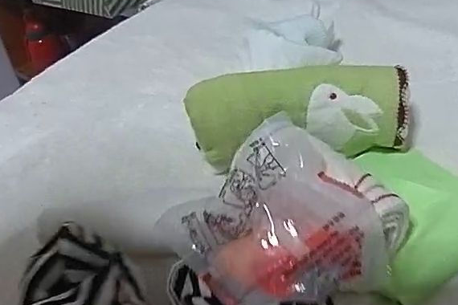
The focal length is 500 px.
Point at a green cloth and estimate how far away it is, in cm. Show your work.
Pixel: (349, 107)
Endpoints: (192, 126), (407, 102)
Size in pixels = sqrt((407 - 192)^2 + (126 - 102)^2) = 216 px
Real size ≈ 10.7 cm
Distance = focal length * real size / size in pixels = 500 * 10.7 / 216 = 24.8 cm
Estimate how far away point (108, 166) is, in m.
0.290
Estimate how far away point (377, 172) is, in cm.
25.7
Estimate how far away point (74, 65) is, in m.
0.396
